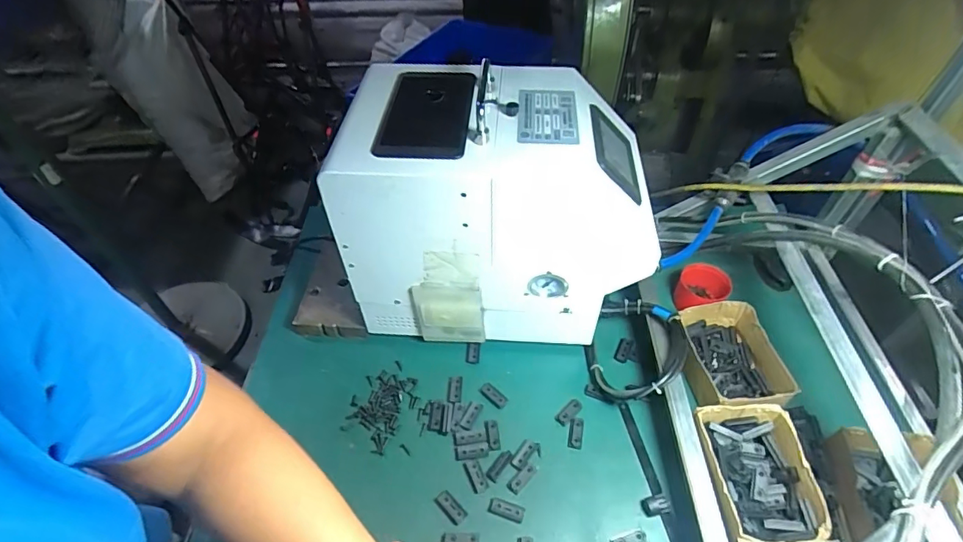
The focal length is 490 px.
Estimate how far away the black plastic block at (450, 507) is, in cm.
52.7
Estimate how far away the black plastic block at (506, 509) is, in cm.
52.1
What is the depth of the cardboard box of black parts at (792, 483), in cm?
50.9
